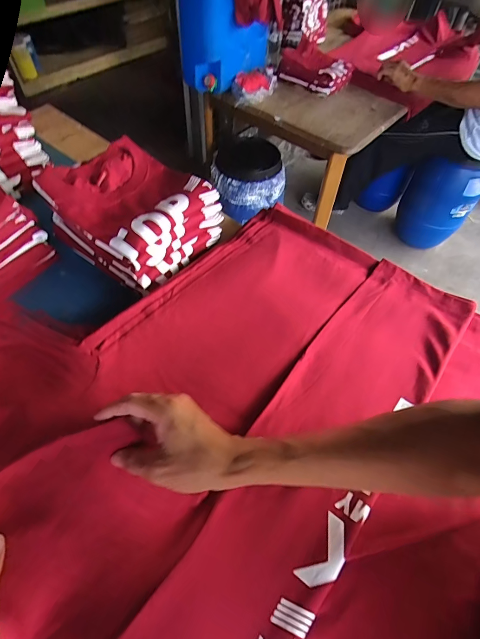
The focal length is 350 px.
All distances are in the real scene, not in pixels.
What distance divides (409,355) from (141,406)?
1.174 ft

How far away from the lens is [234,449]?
30.5 cm

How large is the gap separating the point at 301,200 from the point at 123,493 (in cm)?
180.2

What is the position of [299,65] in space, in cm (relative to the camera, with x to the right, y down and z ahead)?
(21.1, -90.2, 124.5)

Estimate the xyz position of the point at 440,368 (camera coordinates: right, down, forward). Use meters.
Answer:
(0.266, 0.065, 0.466)

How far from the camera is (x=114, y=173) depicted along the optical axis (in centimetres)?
56.6

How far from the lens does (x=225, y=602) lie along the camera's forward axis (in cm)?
32.3

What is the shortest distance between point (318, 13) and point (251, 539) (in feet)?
5.684

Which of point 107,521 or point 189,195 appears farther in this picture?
point 189,195

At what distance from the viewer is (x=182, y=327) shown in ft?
1.584

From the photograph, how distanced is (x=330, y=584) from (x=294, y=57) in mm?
1508

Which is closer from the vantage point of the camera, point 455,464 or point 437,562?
point 455,464

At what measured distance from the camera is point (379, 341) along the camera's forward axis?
49.2 centimetres

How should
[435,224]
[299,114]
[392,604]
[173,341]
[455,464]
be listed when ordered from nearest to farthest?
[455,464] → [392,604] → [173,341] → [299,114] → [435,224]

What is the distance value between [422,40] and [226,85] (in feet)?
2.740

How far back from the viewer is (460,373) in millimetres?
462

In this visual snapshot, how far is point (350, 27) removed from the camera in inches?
63.70

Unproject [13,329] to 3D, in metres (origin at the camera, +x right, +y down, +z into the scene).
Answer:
(-0.289, 0.012, 0.450)

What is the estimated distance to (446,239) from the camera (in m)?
1.759

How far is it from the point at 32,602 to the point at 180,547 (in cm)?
12.4

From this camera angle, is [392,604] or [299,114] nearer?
[392,604]

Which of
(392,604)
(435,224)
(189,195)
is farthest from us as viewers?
(435,224)

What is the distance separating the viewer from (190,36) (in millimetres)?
1138
